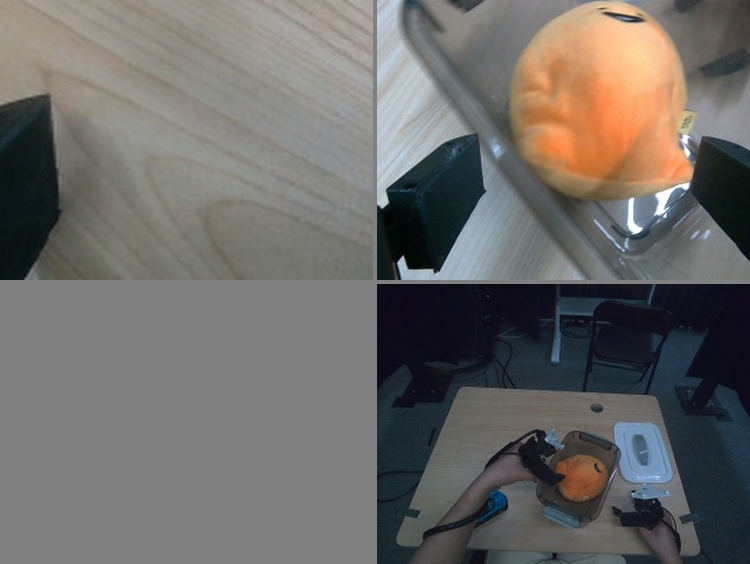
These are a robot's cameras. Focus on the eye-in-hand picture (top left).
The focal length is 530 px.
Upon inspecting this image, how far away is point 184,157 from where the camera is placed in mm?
107

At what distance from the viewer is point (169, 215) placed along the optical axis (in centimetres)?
10.2

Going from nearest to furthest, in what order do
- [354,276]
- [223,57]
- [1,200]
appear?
[1,200]
[354,276]
[223,57]

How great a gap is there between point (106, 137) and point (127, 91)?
0.011 meters

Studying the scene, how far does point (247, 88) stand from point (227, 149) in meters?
0.015

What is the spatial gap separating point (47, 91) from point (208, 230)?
4.5 centimetres

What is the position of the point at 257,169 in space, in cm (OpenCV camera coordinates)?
(1.4, 0.6, 10.5)

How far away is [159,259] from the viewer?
9.9 centimetres

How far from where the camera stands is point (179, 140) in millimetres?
108

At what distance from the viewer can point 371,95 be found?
11.0cm

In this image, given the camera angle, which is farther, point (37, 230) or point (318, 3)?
point (318, 3)

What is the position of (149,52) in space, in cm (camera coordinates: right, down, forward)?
(-0.8, -2.0, 11.7)

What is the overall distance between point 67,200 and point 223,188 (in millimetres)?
30

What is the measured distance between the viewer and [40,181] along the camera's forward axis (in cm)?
8.4

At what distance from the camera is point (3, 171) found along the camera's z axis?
0.072 meters

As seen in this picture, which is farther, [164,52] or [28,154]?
[164,52]

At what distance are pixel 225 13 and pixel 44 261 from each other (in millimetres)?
65

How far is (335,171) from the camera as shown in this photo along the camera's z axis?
0.340ft

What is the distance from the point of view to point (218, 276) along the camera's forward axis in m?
0.097

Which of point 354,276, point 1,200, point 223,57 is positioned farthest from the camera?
point 223,57

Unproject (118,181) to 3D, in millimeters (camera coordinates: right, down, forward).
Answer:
(-13, 8, 105)

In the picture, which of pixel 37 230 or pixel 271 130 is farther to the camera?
pixel 271 130
